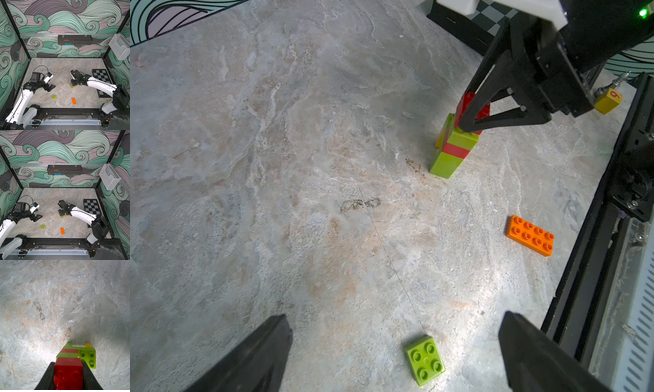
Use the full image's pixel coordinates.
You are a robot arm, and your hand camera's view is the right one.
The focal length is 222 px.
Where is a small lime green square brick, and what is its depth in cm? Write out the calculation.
Pixel: (425, 360)
Edge pixels: (410, 366), (439, 354)
Apparent size = sqrt((439 - 410)^2 + (366 - 354)^2) = 31 px
True size ≈ 3.4 cm
Distance = focal length * true size / apparent size = 222 * 3.4 / 31 = 24.3 cm
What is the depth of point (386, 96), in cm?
38.8
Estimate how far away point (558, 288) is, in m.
0.305
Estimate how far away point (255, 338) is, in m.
0.078
